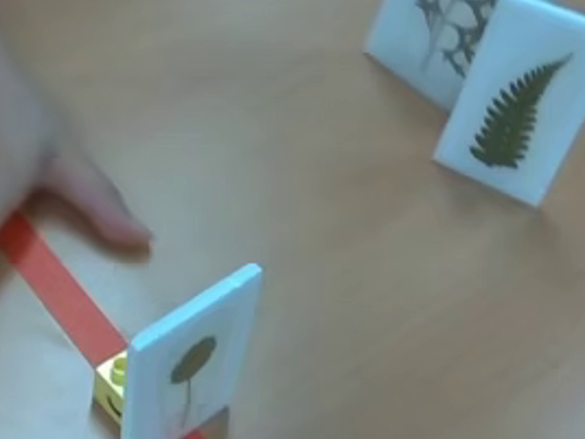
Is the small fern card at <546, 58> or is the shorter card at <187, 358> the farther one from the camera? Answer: small fern card
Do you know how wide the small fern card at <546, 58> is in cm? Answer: 6.3
